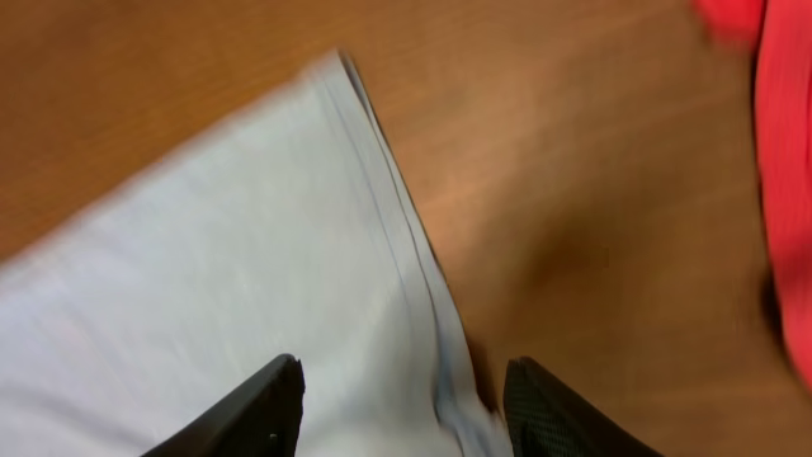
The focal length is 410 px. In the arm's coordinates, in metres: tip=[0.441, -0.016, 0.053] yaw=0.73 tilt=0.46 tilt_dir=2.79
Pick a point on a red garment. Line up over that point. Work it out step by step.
Red garment: pixel (770, 23)
Going straight down, the gripper lands at: (439, 317)
Gap right in the picture ≈ 0.097 m
Gap up in the picture ≈ 0.093 m
Picture right, in the arm's axes = (cos(yaw), sin(yaw)) = (cos(0.73), sin(0.73)) = (0.745, 0.667)
Picture up, in the arm's axes = (-sin(yaw), cos(yaw)) = (-0.667, 0.745)
Move = gap right × picture right + gap up × picture up = 0.097 × (0.745, 0.667) + 0.093 × (-0.667, 0.745) = (0.010, 0.134) m
New position = tip + move = (0.441, -0.016) + (0.010, 0.134) = (0.451, 0.118) m
Length of the move = √(0.010² + 0.134²) = 0.134 m
Already lined up (within 0.02 m)? 0.134 ≥ 0.02, so no
